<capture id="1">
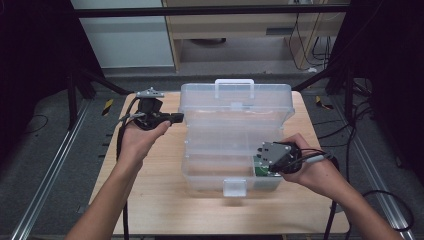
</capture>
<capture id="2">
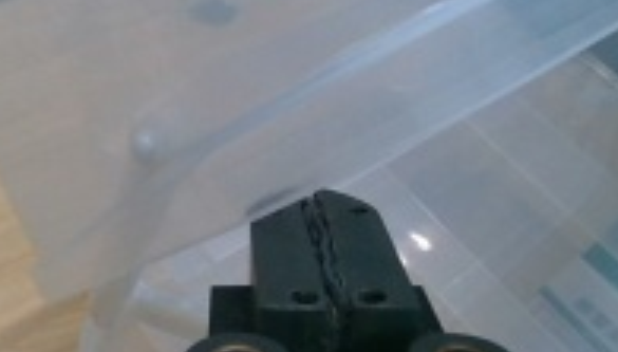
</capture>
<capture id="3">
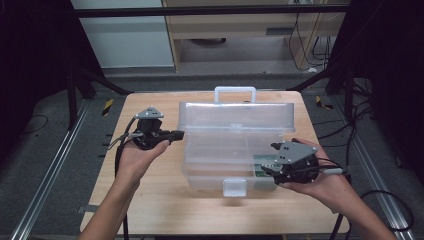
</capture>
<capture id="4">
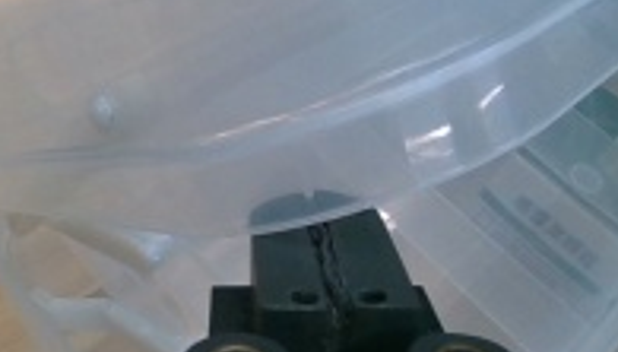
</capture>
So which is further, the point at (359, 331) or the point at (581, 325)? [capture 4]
The point at (581, 325), by depth.
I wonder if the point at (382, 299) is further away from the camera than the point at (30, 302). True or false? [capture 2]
False
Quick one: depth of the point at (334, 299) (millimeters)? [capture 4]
I'd say 86 millimeters.
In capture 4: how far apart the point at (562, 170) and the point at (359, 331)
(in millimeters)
Estimated: 297 millimeters.
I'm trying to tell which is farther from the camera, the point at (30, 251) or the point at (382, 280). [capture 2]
The point at (30, 251) is further away.
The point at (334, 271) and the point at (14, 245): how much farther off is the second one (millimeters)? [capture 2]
253 millimeters more distance.
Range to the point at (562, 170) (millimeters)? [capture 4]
Roughly 353 millimeters.
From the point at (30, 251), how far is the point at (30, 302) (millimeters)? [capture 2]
It's about 29 millimeters.
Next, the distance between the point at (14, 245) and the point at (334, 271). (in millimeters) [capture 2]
I get 299 millimeters.
